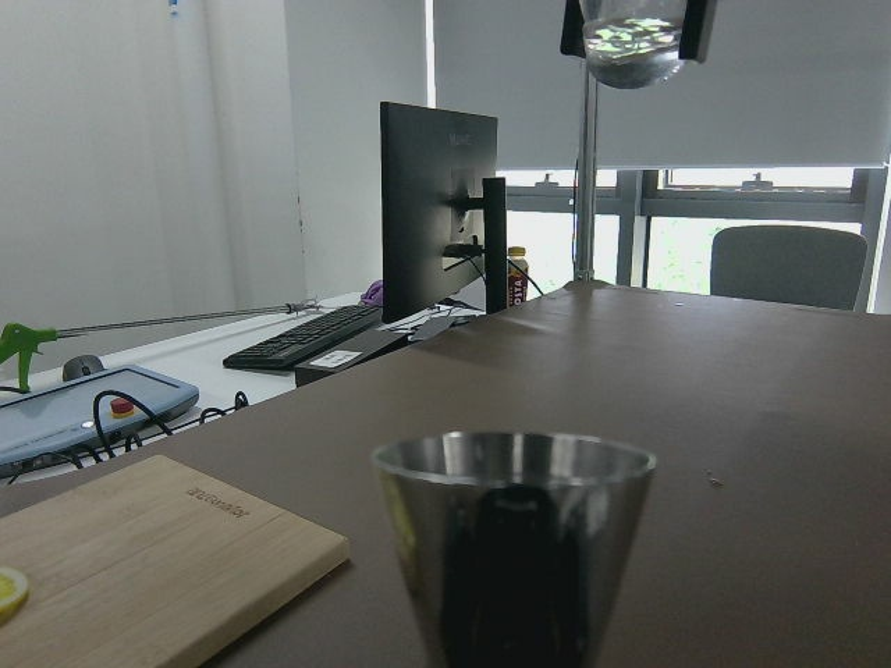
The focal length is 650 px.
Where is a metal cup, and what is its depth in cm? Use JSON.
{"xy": [515, 522], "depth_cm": 9.3}
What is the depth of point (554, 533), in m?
0.09
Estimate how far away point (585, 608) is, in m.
0.10
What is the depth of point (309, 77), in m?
2.33
